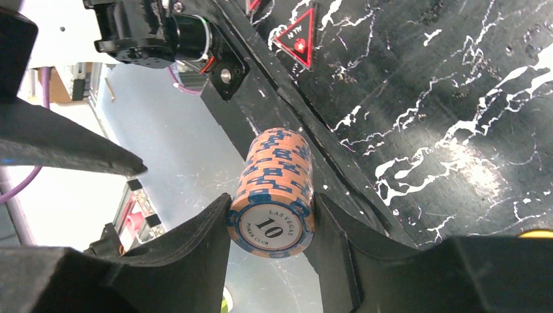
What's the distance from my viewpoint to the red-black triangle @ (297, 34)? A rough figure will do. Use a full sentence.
From the lens, the red-black triangle @ (297, 34) is about 32cm away.
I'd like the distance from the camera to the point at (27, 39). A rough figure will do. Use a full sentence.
The camera sees the point at (27, 39) at a depth of 14cm.
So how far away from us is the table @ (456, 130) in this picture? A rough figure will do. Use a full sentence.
The depth of the table @ (456, 130) is 24cm.
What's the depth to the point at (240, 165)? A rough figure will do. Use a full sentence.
The range from the camera to the point at (240, 165) is 44cm.
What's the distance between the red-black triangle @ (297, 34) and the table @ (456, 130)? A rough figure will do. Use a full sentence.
A straight line from the red-black triangle @ (297, 34) to the table @ (456, 130) would be 19cm long.
